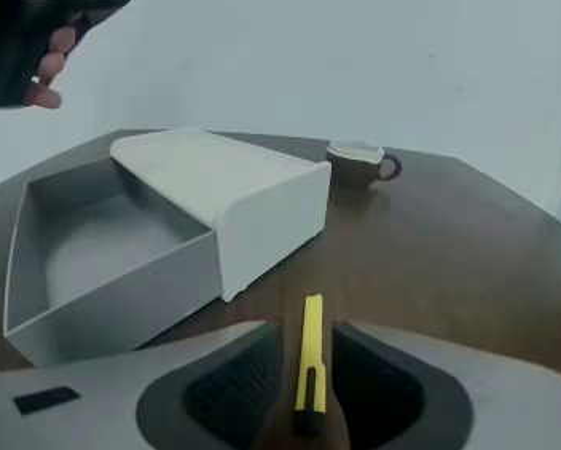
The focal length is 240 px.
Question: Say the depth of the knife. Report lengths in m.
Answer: 0.151 metres

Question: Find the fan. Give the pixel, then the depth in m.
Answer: fan not found

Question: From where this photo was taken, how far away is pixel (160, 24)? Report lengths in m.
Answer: 0.583 metres

